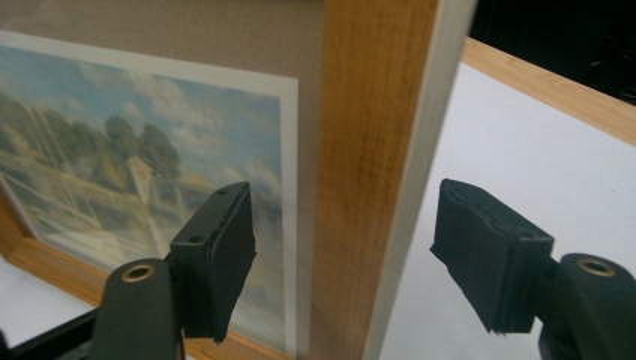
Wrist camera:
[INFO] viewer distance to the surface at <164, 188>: 14 cm
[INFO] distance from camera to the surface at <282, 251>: 11 cm
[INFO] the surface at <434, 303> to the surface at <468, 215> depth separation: 11 cm
